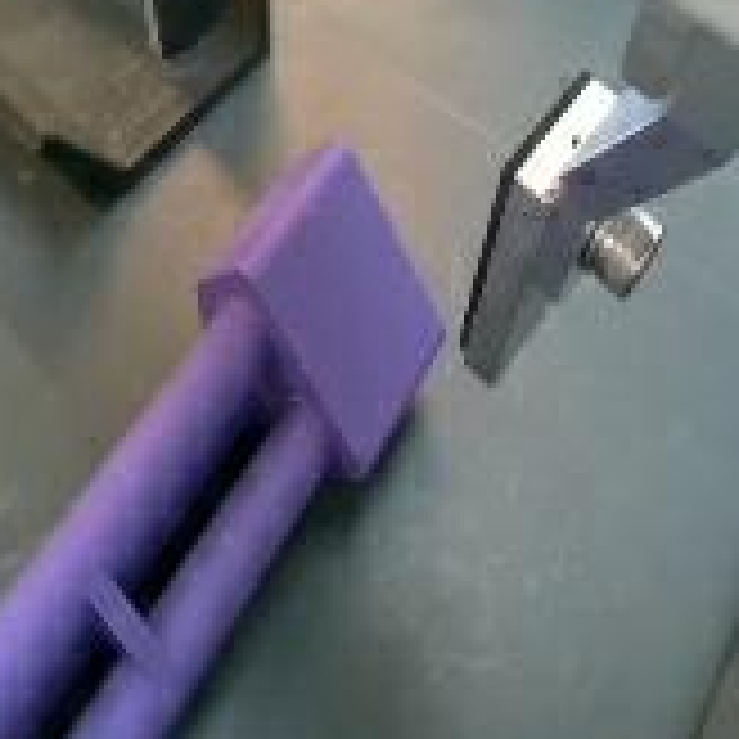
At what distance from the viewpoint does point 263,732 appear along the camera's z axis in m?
0.170

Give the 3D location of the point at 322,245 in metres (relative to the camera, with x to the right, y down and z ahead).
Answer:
(-0.012, -0.023, 0.170)

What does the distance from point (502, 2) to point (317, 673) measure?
0.227 m

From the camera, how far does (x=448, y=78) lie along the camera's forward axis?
0.277 m

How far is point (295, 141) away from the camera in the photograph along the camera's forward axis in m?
0.256

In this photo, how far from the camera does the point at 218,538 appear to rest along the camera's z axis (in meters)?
0.162

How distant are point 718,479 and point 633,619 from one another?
0.044 metres

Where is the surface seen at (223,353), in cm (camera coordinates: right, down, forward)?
(-3.4, -0.3, 16.1)

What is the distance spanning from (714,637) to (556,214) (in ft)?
0.389

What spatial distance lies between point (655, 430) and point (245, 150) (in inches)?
5.99

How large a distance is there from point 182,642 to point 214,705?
0.081 feet

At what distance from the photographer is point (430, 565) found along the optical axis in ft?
0.628

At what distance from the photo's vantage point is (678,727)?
0.180m

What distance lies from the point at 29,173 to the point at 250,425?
0.381 ft

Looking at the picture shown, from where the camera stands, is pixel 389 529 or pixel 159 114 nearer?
pixel 389 529

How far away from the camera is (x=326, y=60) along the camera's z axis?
0.278 metres

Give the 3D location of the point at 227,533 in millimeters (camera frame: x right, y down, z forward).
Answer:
(-33, 28, 162)

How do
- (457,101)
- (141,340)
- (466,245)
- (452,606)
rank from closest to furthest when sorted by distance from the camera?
(452,606) < (141,340) < (466,245) < (457,101)

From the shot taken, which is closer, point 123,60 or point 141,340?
point 141,340

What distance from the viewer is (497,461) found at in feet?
0.677

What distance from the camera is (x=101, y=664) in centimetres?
17.1

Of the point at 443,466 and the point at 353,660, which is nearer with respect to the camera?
the point at 353,660

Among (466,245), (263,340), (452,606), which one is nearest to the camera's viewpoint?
(263,340)
